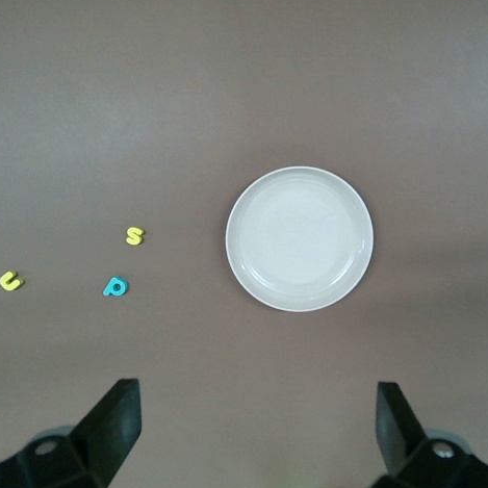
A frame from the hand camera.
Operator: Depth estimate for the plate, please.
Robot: About 55.8 centimetres.
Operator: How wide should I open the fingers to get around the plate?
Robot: Around 19.8 centimetres, I'd say.
